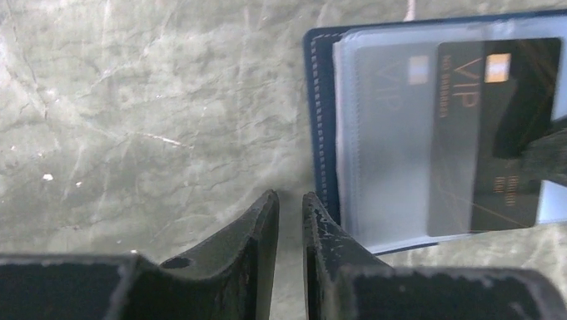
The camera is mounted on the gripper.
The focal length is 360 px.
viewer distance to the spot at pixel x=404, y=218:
162 mm
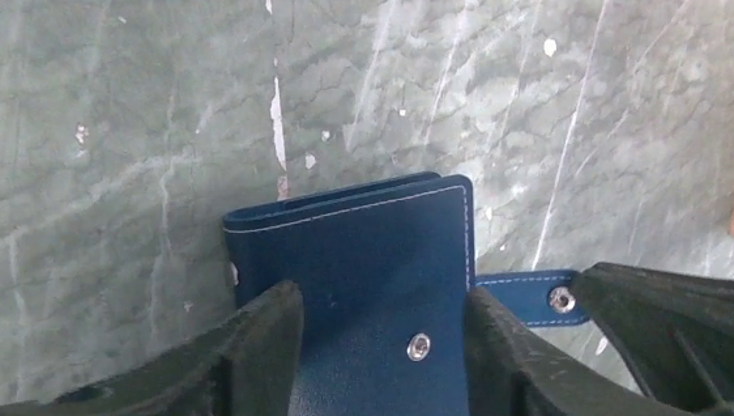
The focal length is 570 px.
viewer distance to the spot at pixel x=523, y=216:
226 mm
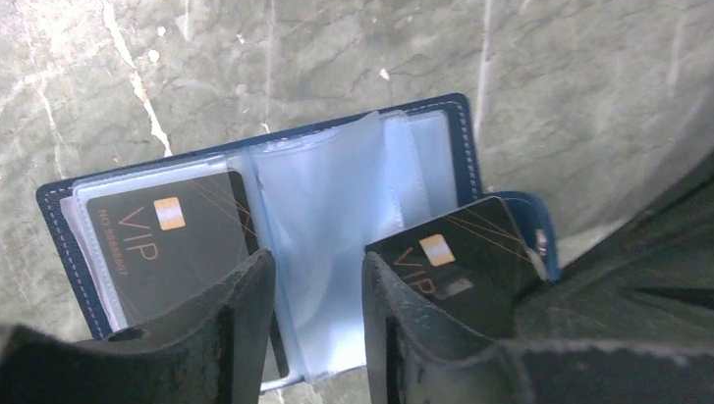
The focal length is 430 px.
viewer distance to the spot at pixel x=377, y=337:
96 mm
